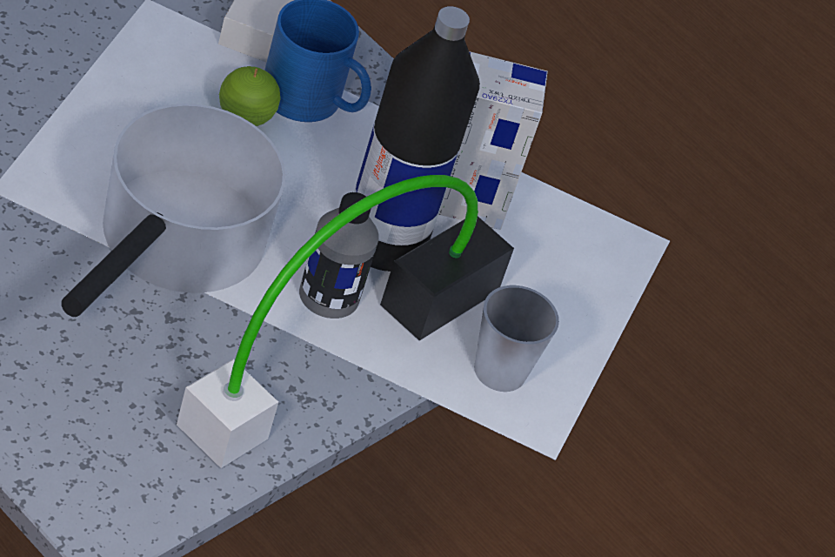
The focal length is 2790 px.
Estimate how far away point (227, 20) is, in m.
2.960
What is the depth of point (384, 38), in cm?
426.2
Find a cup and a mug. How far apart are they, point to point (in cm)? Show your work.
Cup: pixel (513, 336), depth ≈ 276.1 cm
Mug: pixel (315, 60), depth ≈ 287.1 cm
Gap in the image plane ≈ 34.6 cm
Depth gap = 287.1 − 276.1 = 11.0 cm
Total distance = √(gap in the image plane² + depth gap²) = √(34.6² + 11.0²) = 36.3 cm
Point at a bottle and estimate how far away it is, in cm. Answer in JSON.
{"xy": [340, 264], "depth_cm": 270.1}
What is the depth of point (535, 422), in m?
2.727
